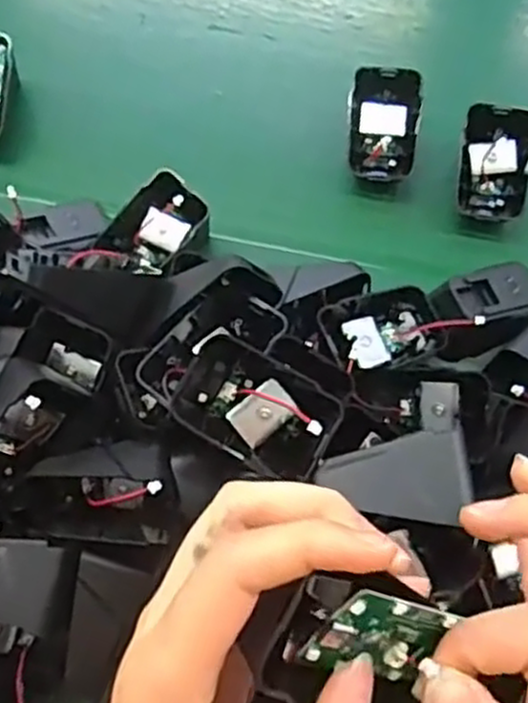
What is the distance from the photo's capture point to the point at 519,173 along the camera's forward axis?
45.7 centimetres

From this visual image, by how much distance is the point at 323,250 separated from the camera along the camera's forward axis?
1.565 ft

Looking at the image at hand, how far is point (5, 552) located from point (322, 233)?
26.2 cm

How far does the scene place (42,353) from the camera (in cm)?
37.8

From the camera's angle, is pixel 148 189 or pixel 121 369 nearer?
pixel 121 369

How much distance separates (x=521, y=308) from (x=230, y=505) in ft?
0.834

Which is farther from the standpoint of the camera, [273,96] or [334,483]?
[273,96]

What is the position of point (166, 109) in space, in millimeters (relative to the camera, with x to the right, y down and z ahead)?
(-67, -167, 519)

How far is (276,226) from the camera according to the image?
0.483 m

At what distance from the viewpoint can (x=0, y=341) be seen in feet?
1.208

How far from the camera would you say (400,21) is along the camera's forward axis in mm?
529

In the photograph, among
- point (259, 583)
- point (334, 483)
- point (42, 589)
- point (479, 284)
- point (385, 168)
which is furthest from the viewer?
point (385, 168)

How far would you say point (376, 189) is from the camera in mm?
479

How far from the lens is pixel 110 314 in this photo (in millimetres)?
381

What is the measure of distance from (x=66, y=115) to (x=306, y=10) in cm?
18.7

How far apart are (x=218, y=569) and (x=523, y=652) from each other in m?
0.089

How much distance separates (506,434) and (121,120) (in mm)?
336

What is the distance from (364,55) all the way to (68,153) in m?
0.214

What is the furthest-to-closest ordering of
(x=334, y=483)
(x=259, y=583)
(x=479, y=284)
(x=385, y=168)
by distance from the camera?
(x=385, y=168) → (x=479, y=284) → (x=334, y=483) → (x=259, y=583)

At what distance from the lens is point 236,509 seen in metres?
0.224

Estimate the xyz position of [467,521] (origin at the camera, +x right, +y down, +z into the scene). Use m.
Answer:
(0.064, 0.054, 0.239)

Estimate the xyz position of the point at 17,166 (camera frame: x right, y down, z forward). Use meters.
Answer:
(-0.166, -0.125, 0.512)

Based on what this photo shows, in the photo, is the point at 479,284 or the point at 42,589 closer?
the point at 42,589
